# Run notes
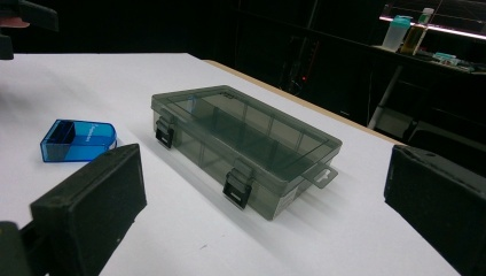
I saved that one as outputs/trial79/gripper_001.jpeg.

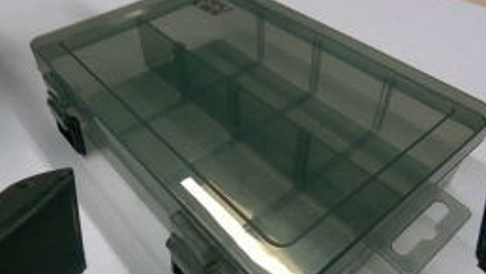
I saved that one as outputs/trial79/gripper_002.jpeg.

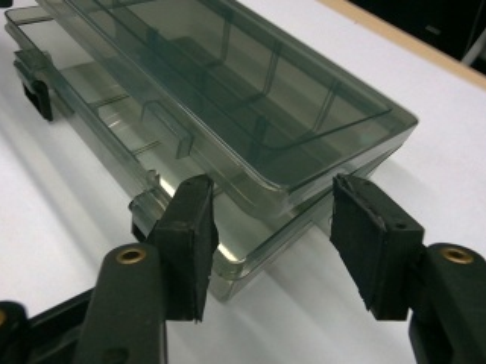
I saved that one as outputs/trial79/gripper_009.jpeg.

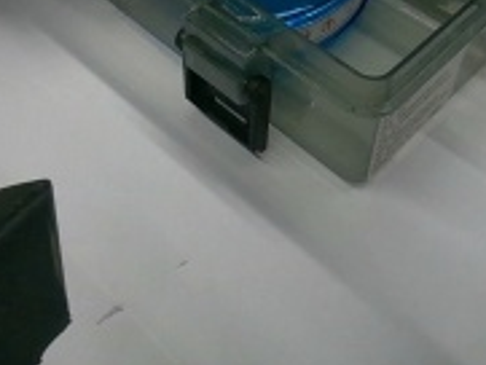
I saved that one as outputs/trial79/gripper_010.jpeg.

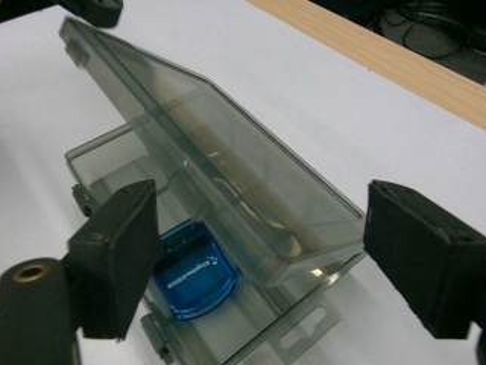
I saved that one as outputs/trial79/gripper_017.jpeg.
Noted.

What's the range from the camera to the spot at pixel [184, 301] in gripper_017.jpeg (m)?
0.20
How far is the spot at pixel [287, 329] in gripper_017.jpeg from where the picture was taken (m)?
0.18
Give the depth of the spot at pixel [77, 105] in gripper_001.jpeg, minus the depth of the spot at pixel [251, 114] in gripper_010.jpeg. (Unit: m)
0.20
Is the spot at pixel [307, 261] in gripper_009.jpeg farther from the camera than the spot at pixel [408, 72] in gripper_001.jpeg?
No.
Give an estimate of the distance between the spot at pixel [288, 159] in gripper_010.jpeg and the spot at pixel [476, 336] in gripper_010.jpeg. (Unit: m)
0.06
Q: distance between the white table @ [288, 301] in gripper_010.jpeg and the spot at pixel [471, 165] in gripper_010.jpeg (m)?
0.06
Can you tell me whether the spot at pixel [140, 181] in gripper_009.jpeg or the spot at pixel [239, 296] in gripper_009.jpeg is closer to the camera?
spot at pixel [140, 181] in gripper_009.jpeg
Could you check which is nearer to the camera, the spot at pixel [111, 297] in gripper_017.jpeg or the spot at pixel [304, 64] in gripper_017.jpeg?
spot at pixel [111, 297] in gripper_017.jpeg
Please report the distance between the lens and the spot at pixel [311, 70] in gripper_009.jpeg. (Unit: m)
0.21
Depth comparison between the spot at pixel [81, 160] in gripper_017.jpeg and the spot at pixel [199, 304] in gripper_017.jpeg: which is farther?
spot at pixel [81, 160] in gripper_017.jpeg
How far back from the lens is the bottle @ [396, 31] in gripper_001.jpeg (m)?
1.22
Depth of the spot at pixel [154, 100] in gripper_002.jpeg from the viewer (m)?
0.26
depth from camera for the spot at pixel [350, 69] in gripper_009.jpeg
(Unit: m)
0.29
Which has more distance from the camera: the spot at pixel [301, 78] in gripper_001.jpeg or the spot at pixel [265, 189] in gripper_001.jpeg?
spot at pixel [301, 78] in gripper_001.jpeg
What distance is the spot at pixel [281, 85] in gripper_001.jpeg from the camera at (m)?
1.93
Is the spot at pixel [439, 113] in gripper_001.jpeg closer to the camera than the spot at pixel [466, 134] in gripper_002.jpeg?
No.
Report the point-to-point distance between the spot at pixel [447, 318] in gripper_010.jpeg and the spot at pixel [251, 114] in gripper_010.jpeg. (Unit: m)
0.06
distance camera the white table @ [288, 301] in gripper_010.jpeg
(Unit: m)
0.13
